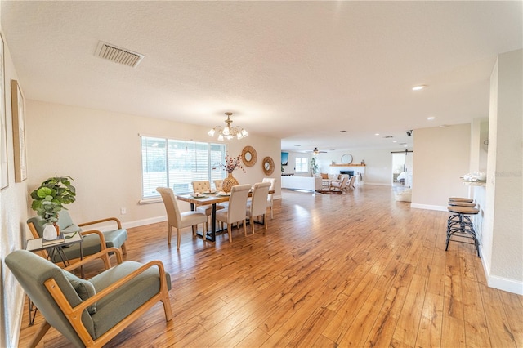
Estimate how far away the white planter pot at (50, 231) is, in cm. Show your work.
Opposite edges: (50, 224), (50, 240)
True size: about 15.0 cm
Size in the image = 240 - 224 = 16 px
Focal length: about 200 px
Depth = focal length * true size / size in the image = 200 * 15.0 / 16 = 187.5 cm
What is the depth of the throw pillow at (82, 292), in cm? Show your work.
Opposite edges: (63, 270), (92, 314)
True size: about 31.8 cm
Size in the image = sqrt((92 - 63)^2 + (314 - 270)^2) = 53 px
Depth = focal length * true size / size in the image = 200 * 31.8 / 53 = 120.0 cm
